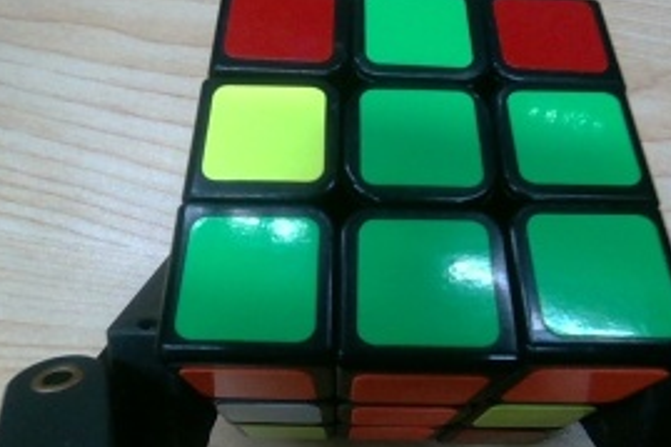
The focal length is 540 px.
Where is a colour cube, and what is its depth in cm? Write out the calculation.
Location: (425, 290)
Opposite edges: (182, 208), (658, 215)
Size in pixels = sqrt((658 - 182)**2 + (215 - 208)**2) = 476 px
Physical size ~ 5.1 cm
Depth = focal length * physical size / size in pixels = 540 * 5.1 / 476 = 5.8 cm
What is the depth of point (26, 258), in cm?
12.8
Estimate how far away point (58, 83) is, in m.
0.156
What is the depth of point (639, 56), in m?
0.149
